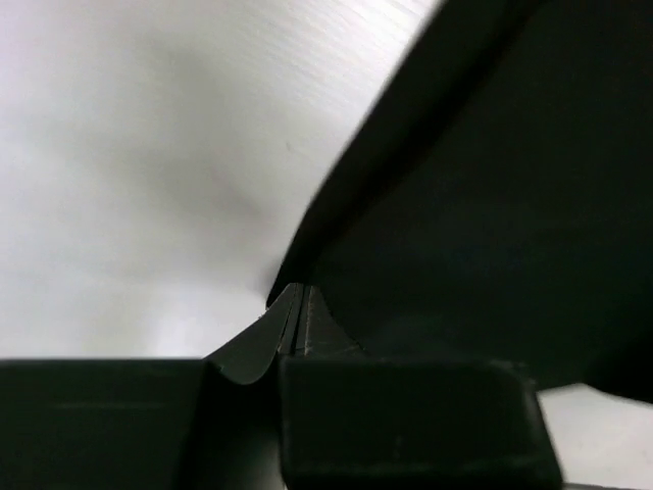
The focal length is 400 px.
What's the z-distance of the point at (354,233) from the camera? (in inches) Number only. 7.8
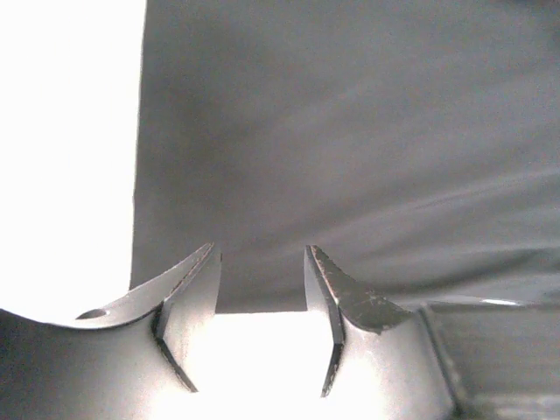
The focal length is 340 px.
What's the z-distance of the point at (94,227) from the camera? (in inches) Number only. 9.0
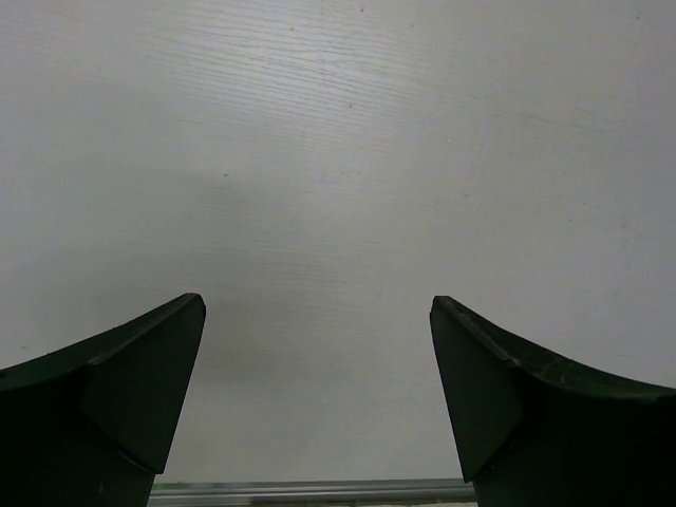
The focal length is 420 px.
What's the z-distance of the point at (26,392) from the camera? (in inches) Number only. 2.6
